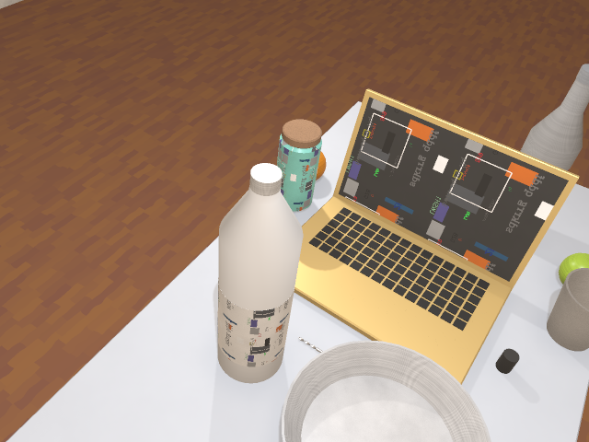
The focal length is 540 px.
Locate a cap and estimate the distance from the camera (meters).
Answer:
(507, 361), 0.724 meters

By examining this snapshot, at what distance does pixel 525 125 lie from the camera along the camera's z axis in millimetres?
2516

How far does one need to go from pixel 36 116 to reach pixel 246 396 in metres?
1.936

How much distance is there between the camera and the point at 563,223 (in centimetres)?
98.3

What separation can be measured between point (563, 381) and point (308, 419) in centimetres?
35.7

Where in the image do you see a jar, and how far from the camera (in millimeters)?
(299, 161), 848 millimeters

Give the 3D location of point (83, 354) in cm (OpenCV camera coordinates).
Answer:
(-57.4, 36.2, 143.3)

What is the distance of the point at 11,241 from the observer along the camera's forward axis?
168.8cm

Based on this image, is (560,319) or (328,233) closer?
(560,319)

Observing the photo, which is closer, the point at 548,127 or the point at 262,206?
the point at 262,206

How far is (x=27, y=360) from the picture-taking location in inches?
55.11

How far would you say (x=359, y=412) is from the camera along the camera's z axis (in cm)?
67.2

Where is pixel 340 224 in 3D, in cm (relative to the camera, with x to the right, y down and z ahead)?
(7.7, 0.5, 90.2)

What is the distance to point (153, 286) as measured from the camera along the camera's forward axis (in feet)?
5.320

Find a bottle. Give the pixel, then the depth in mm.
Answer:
(257, 278), 543 mm

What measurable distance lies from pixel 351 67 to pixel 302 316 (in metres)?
2.207

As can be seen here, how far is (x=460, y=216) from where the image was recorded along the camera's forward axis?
84.0cm

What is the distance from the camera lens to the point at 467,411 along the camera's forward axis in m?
0.656

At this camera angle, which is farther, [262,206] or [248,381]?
[248,381]

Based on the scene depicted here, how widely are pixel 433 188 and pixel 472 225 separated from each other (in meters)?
0.081
